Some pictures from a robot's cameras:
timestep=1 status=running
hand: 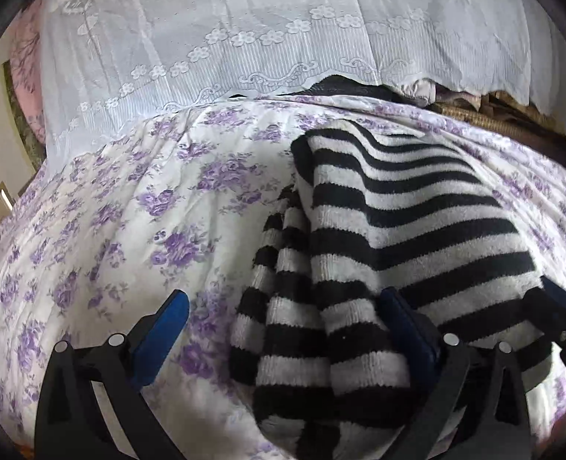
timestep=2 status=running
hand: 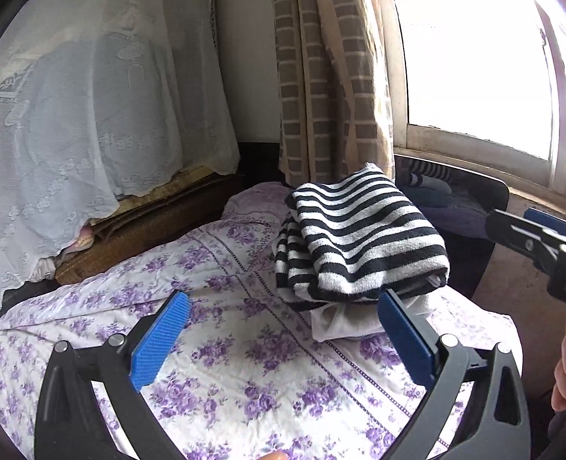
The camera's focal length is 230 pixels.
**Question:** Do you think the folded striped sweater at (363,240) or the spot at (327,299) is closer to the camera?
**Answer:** spot at (327,299)

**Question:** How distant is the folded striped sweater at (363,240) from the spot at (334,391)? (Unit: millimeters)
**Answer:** 191

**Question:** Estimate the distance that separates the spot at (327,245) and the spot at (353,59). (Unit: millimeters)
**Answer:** 351

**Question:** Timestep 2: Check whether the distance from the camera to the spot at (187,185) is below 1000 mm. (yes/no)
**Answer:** Yes

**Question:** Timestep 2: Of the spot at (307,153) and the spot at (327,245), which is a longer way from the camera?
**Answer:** spot at (307,153)

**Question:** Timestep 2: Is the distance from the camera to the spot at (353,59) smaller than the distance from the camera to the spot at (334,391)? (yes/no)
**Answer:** No

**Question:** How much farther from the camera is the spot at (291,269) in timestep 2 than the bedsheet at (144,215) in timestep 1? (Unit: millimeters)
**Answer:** 49

